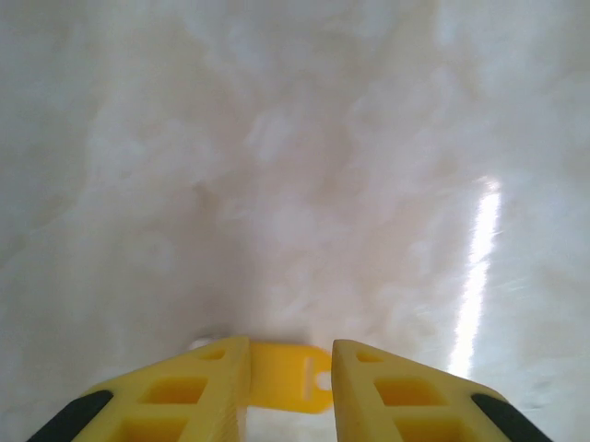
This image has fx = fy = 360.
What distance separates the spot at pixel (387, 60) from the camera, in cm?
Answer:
14.1 centimetres
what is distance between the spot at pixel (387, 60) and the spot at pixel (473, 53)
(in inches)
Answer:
1.4 inches
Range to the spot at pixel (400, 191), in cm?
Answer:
14.1 centimetres
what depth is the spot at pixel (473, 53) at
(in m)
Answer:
0.142 metres
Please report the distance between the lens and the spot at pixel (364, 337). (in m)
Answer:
0.140 metres
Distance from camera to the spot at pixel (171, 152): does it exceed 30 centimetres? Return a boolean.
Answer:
False
